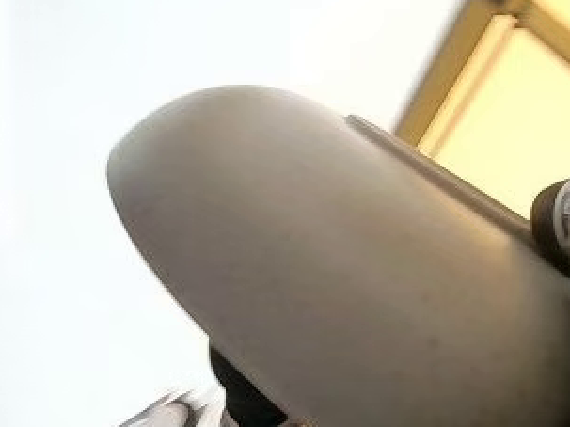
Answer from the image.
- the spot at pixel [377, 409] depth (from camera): 74 mm.
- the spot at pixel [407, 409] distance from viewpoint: 73 mm.
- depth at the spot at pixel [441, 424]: 71 mm.
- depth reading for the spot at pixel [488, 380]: 72 mm.
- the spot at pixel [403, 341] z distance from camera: 77 mm.
